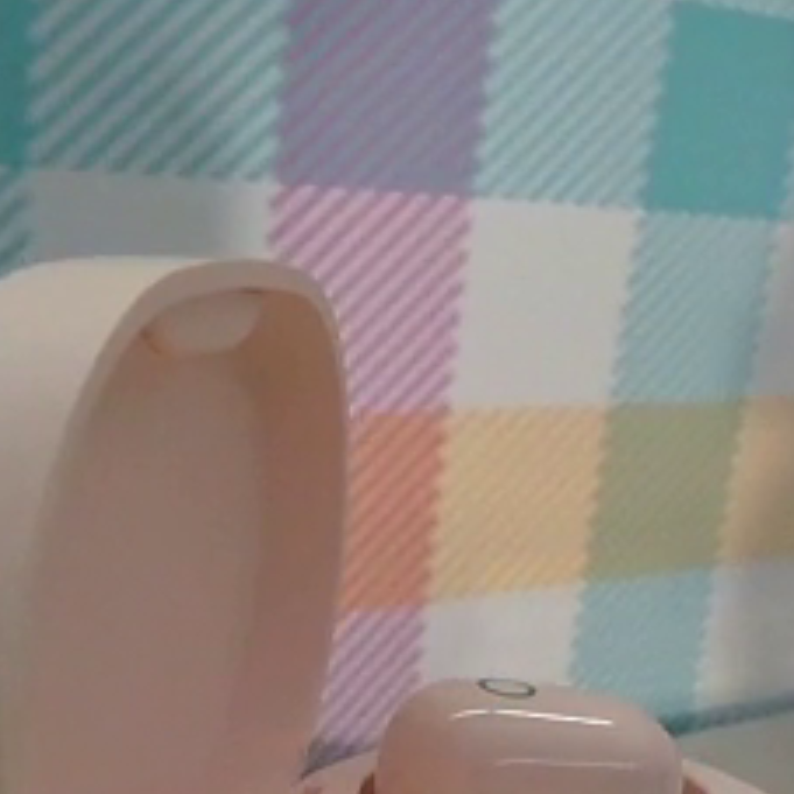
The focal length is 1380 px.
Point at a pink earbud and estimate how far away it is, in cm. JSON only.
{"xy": [498, 771], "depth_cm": 8.6}
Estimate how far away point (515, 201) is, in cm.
56.2
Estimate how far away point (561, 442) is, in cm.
62.0
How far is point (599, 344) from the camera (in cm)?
61.3
